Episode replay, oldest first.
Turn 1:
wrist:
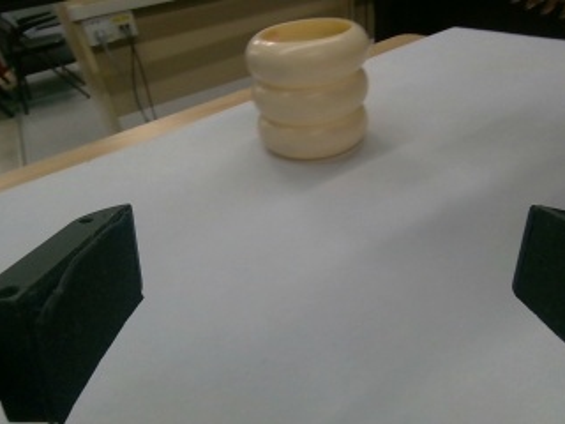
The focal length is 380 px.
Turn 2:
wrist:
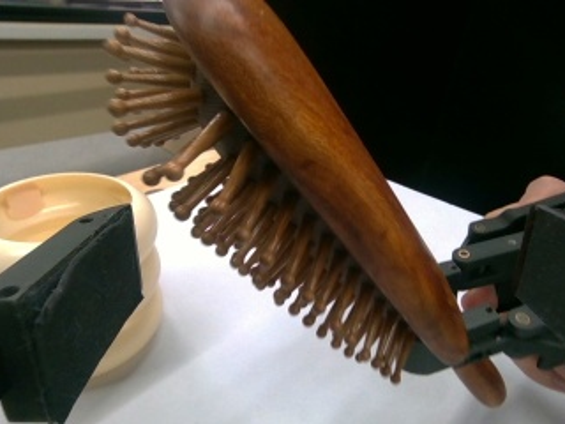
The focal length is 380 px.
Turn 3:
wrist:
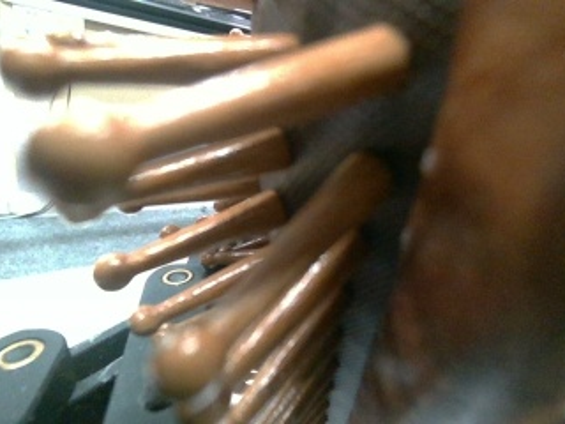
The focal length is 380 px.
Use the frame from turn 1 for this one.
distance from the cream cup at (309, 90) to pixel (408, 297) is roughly 17.6 cm
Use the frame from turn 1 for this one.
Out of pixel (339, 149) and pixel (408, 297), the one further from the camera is pixel (339, 149).
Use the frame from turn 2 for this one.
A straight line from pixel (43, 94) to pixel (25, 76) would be 6.9 cm long.
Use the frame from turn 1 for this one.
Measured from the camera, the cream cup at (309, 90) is 30.2 cm away.
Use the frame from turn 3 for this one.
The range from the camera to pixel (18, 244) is 118.2 cm.
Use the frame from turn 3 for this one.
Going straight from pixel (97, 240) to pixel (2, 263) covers 27.1 cm.
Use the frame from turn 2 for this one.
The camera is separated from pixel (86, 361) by 7.2 cm.
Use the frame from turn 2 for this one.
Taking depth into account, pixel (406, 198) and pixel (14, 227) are 40.9 cm apart.
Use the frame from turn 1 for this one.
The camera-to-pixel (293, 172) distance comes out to 33.1 cm.
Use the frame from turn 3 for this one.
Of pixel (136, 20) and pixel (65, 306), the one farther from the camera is pixel (136, 20).
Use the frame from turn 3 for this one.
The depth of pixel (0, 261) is 110.7 cm.
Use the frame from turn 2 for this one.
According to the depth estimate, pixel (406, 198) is 48.5 cm from the camera.
